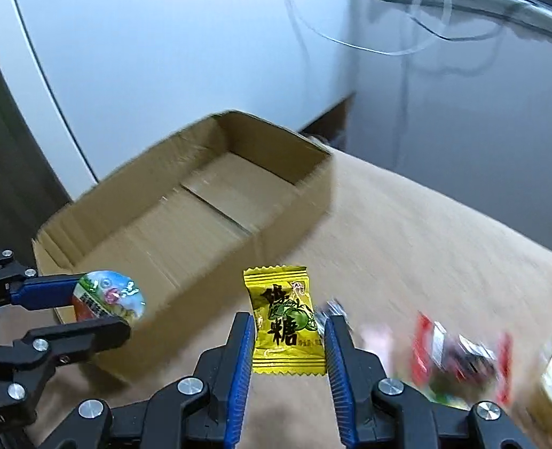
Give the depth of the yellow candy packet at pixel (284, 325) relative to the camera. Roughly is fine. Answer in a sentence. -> From the viewpoint of this photo, the yellow candy packet at pixel (284, 325) is 122 millimetres away.
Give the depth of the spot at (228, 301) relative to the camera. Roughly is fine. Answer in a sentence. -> From the viewpoint of this photo, the spot at (228, 301) is 262 millimetres away.
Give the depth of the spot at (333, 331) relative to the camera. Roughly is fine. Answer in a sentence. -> From the viewpoint of this photo, the spot at (333, 331) is 109 millimetres away.
